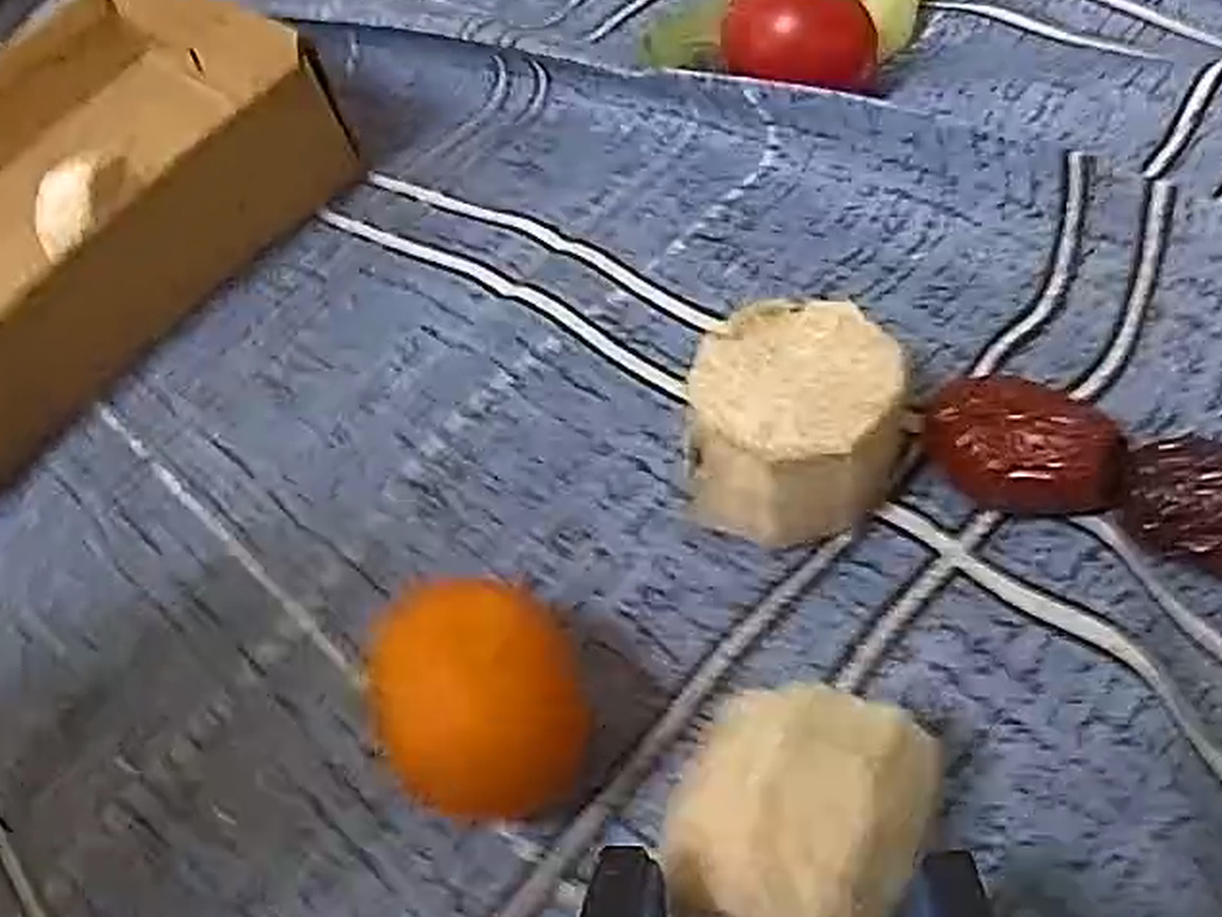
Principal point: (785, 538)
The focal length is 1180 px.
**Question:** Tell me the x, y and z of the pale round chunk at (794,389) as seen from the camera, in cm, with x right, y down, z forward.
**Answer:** (0.3, -2.6, 16.3)

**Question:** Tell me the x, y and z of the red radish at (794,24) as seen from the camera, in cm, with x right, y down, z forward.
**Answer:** (0.5, -11.1, 21.9)

